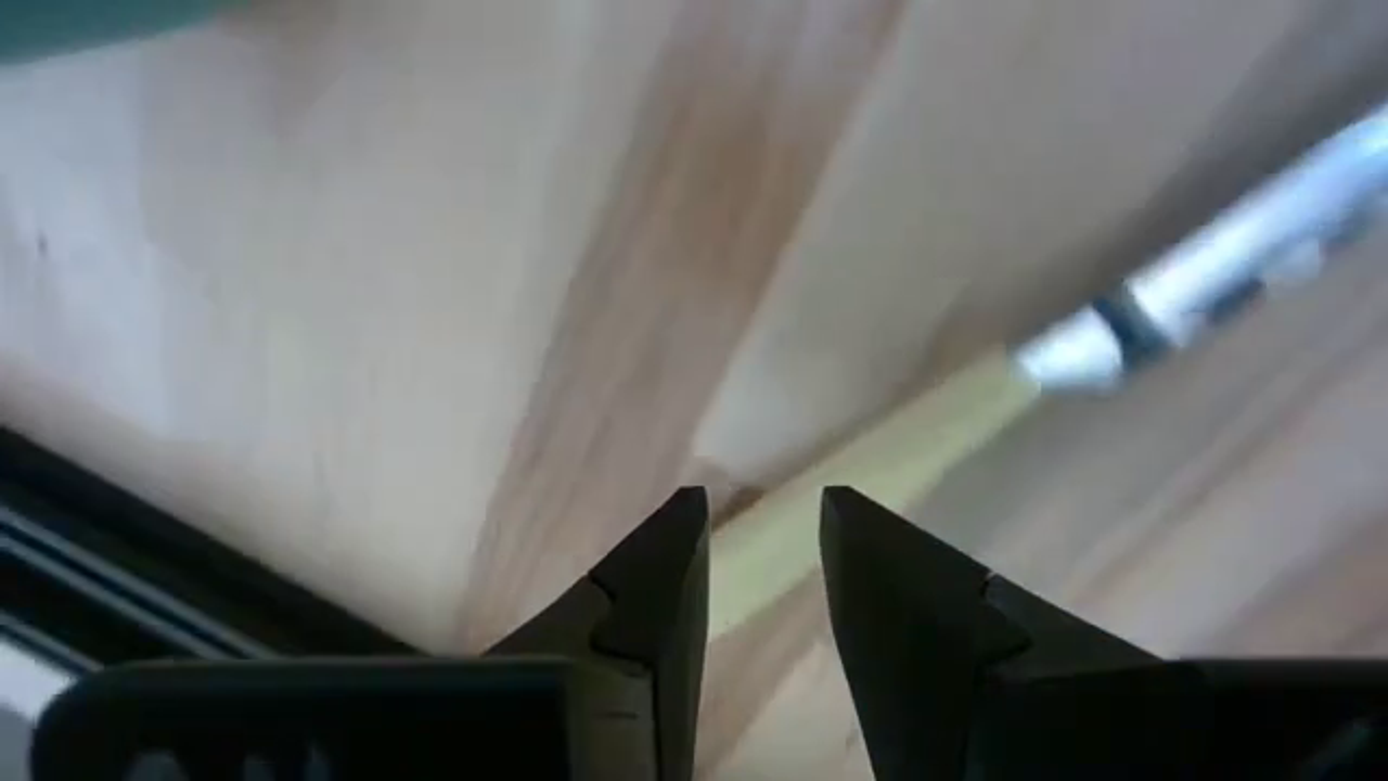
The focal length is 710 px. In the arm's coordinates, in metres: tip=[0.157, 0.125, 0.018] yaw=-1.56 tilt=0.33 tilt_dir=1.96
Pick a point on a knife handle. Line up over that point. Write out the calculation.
Knife handle: pixel (870, 471)
Going straight down, the gripper lands at: (797, 436)
Offset right in the picture ≈ 0.014 m
Offset up in the picture ≈ -0.005 m
Picture right, in the arm's axes = (cos(yaw), sin(yaw)) = (cos(-1.56), sin(-1.56)) = (0.011, -1.000)
Picture up, in the arm's axes = (-sin(yaw), cos(yaw)) = (1.000, 0.011)
Move = offset right × picture right + offset up × picture up = 0.014 × (0.011, -1.000) + (-0.005) × (1.000, 0.011) = (-0.005, -0.014) m
Target = tip + move = (0.157, 0.125) + (-0.005, -0.014) = (0.152, 0.111) m
Length of the move = √((-0.005)² + (-0.014)²) = 0.015 m
Lined up to begin with (within 0.02 m)? 0.015 < 0.02, so yes
